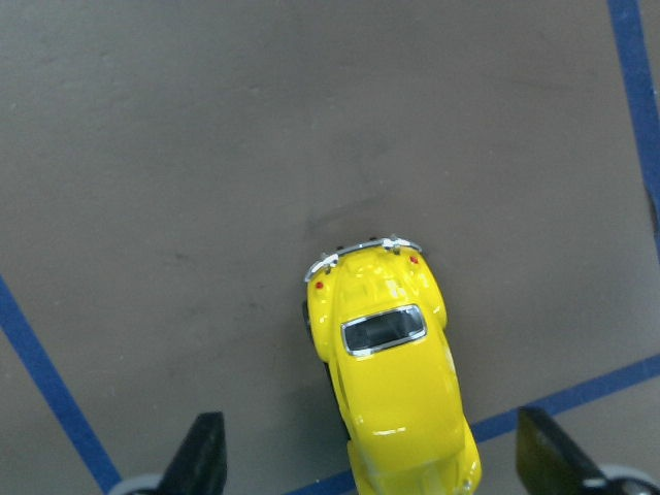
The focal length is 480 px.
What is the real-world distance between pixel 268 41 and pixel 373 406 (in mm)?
122

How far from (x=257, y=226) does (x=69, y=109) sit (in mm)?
72

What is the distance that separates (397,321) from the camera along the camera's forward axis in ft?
0.492

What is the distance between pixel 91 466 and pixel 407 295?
14.5 cm

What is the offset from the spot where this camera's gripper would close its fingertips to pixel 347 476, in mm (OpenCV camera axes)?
(-6, 36, 38)

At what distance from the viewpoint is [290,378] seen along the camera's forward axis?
0.185m

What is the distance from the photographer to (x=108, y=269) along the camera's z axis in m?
0.170

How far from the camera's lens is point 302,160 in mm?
165

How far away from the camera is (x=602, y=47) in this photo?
0.529 feet

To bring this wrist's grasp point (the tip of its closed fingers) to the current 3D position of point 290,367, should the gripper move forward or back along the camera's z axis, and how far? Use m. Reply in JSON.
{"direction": "forward", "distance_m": 0.024}

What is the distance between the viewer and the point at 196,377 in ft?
0.598

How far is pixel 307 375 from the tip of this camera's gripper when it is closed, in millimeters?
35

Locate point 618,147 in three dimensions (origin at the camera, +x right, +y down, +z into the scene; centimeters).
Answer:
(10.1, -3.4, 17.0)

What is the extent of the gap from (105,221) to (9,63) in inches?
2.26

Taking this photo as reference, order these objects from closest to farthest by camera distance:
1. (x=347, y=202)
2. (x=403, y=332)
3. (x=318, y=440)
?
(x=403, y=332) < (x=347, y=202) < (x=318, y=440)

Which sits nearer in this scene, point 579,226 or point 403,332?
point 403,332

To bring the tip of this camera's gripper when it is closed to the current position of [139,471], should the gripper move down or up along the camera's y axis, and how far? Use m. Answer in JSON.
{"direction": "down", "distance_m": 0.032}

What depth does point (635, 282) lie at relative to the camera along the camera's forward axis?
0.602 ft

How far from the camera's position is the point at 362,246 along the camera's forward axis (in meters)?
0.164

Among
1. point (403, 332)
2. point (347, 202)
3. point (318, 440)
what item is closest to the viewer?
point (403, 332)

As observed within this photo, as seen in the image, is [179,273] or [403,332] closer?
[403,332]

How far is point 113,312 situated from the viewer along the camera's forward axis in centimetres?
17.4

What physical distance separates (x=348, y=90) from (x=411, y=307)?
7.5 cm

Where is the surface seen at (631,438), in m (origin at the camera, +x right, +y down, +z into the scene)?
(0.126, 0.083, 0.202)

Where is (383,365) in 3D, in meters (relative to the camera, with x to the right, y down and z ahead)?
(0.015, 0.038, 0.149)

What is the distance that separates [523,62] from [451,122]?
3.1 centimetres

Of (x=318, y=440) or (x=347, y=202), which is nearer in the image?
(x=347, y=202)
